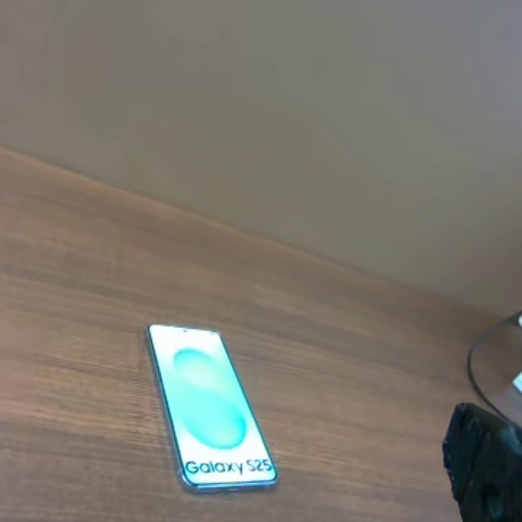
**What is the vertical displacement of the phone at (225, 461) from the gripper axis in the end effector's frame? In centimetres, please.**
Moving 18.2 cm down aligns it.

**side-to-side offset of the phone from fingertips
In centimetres, please.**
Close to 0.3 cm to the right.

**Estimate how much forward motion is left before the fingertips come level with the phone. In centimetres, please.**
Still 14.9 cm.

